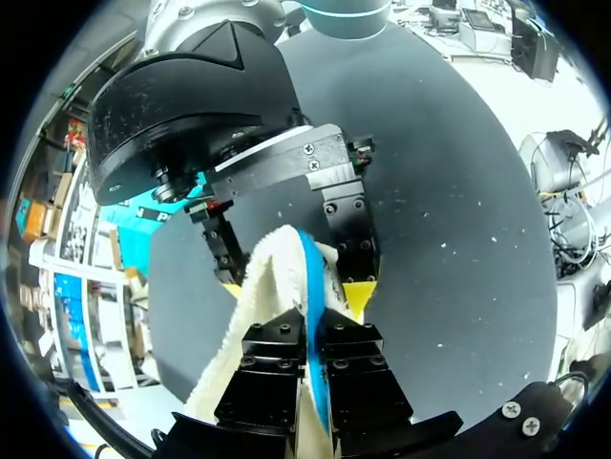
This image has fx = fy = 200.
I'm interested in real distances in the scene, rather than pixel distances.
Straight-line distance, point (323, 98) to point (394, 184): 5.7 inches.
The depth of point (330, 180) is 3.2 inches.
The distance between the lens and point (162, 251) is 12.5 inches.
The front-to-back separation from point (435, 300) back to point (394, 184) is 1.2 inches.
Between point (323, 98) and point (433, 127), the lens is nearest to point (433, 127).
The estimated depth of point (414, 276) from the camera is 5.1 inches.
Taking depth into account, point (162, 251) and point (414, 276) are 16.2 inches apart.
